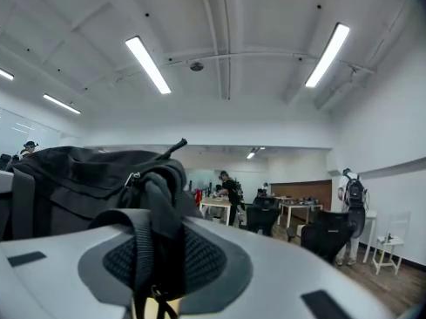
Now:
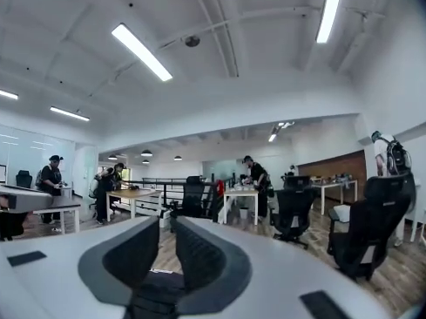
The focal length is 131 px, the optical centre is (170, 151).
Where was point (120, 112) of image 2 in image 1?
[111, 110]
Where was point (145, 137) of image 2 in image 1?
[133, 140]
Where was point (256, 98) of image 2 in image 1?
[241, 122]
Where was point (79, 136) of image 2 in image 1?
[66, 127]
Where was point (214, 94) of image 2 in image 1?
[205, 111]
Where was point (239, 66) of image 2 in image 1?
[232, 90]
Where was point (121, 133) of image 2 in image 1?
[109, 131]
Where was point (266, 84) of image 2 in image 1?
[252, 111]
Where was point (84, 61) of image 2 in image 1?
[88, 55]
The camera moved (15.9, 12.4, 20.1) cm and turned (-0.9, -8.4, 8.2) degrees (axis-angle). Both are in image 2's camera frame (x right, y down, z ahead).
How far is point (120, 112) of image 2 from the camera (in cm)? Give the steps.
Same point in image 1: (111, 110)
Lens distortion: small
Without the rotation = (111, 110) rotated by (0.9, 8.4, -8.2) degrees = (128, 117)
Parallax in x = 128 − 120 = 8 px, too small to triangulate
Depth by eye ≈ 476.1 cm
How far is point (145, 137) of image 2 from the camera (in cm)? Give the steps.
Same point in image 1: (133, 140)
Lens distortion: small
Without the rotation = (133, 140) rotated by (0.9, 8.4, -8.2) degrees = (152, 142)
Parallax in x = 152 − 145 = 7 px, too small to triangulate
Depth by eye ≈ 390.4 cm
